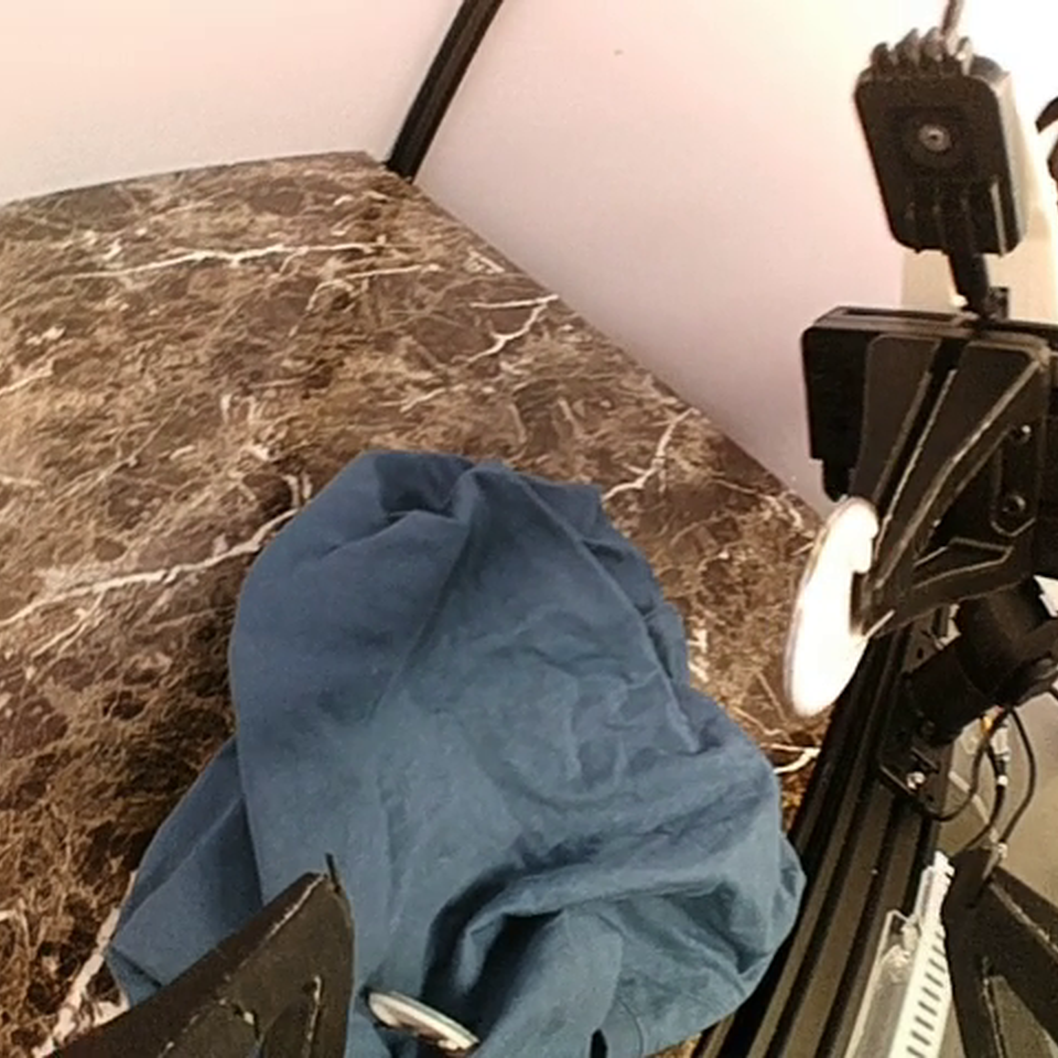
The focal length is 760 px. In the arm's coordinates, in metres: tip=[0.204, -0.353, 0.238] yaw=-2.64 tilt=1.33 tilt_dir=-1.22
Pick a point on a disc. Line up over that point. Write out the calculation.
Disc: pixel (827, 644)
Going straight down, the gripper lands: below the image
Gap right in the image: about 0.036 m
Gap up in the image: about 0.055 m
Image right, in the arm's axes = (cos(yaw), sin(yaw)) = (cos(-2.64), sin(-2.64)) = (-0.877, -0.481)
Image up, in the arm's axes = (-sin(yaw), cos(yaw)) = (0.481, -0.877)
Move = gap right * image right + gap up * image up = 0.036 * (-0.877, -0.481) + 0.055 * (0.481, -0.877) = (-0.005, -0.066) m
Goal = tip + move = (0.204, -0.353) + (-0.005, -0.066) = (0.199, -0.419) m
Distance to move = sqrt((-0.005)^2 + (-0.066)^2) = 0.066 m
Lined up to begin with (within 0.02 m)? 0.066 >= 0.02, so no
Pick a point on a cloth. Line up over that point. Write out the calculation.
Cloth: pixel (474, 721)
Going straight down, the gripper lands: below the image
Gap right in the image: about 0.029 m
Gap up in the image: about 0.162 m
Image right, in the arm's axes = (cos(yaw), sin(yaw)) = (cos(-2.64), sin(-2.64)) = (-0.877, -0.481)
Image up, in the arm's axes = (-sin(yaw), cos(yaw)) = (0.481, -0.877)
Move = gap right * image right + gap up * image up = 0.029 * (-0.877, -0.481) + 0.162 * (0.481, -0.877) = (0.052, -0.156) m
Goal = tip + move = (0.204, -0.353) + (0.052, -0.156) = (0.256, -0.509) m
Distance to move = sqrt(0.052^2 + (-0.156)^2) = 0.164 m
Lined up to begin with (within 0.02 m)? 0.164 >= 0.02, so no
